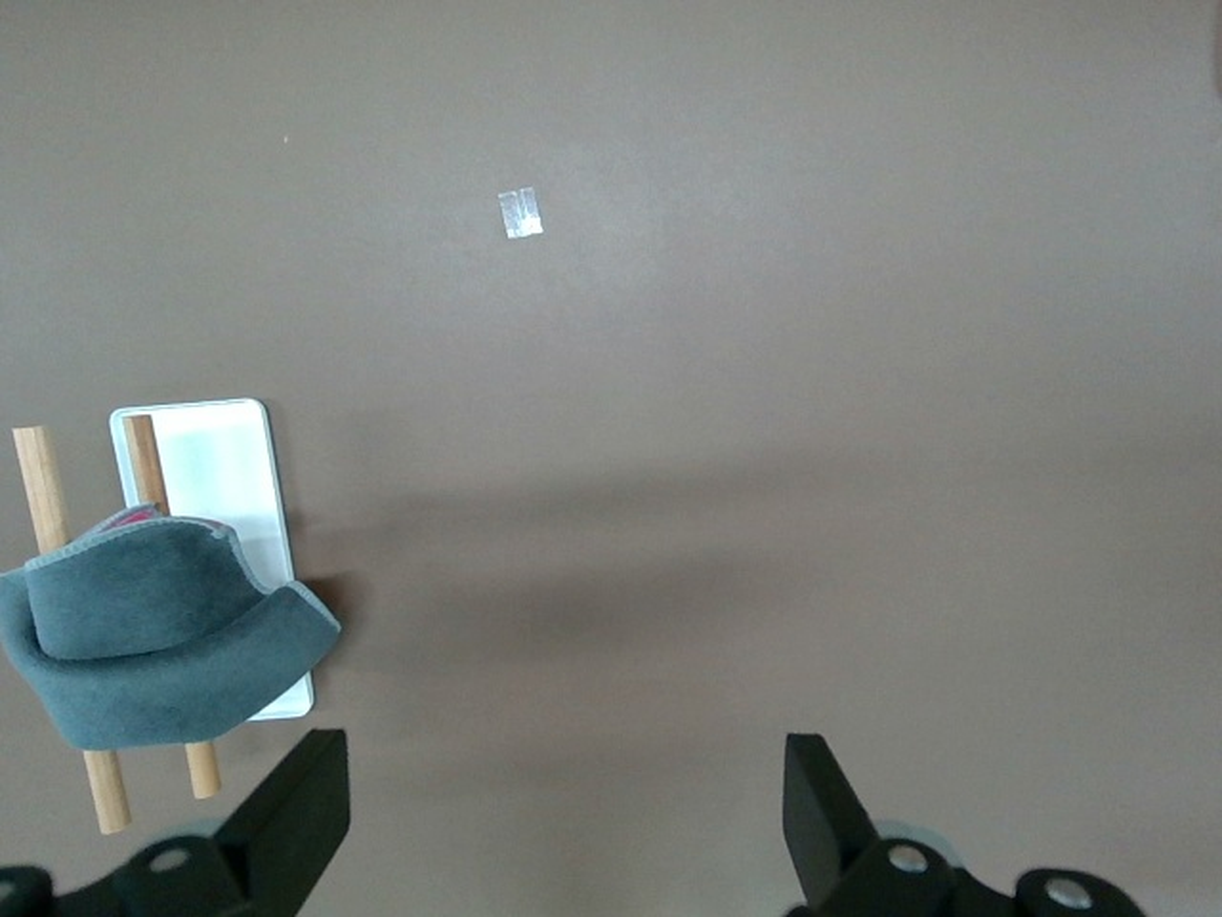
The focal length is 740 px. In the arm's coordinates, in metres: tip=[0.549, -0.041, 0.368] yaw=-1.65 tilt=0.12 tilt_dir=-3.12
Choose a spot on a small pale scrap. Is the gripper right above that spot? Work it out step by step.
Small pale scrap: pixel (520, 209)
Where the gripper would land: (595, 446)
Offset right in the picture ≈ -0.047 m
Offset up in the picture ≈ 0.164 m
Picture right, in the arm's axes = (cos(yaw), sin(yaw)) = (cos(-1.65), sin(-1.65)) = (-0.079, -0.997)
Picture up, in the arm's axes = (-sin(yaw), cos(yaw)) = (0.997, -0.079)
Move = offset right * picture right + offset up * picture up = -0.047 * (-0.079, -0.997) + 0.164 * (0.997, -0.079) = (0.167, 0.034) m
New position = tip + move = (0.549, -0.041) + (0.167, 0.034) = (0.716, -0.007) m
Length of the move = sqrt(0.167^2 + 0.034^2) = 0.170 m
Lined up (within 0.02 m)? 0.170 >= 0.02, so no
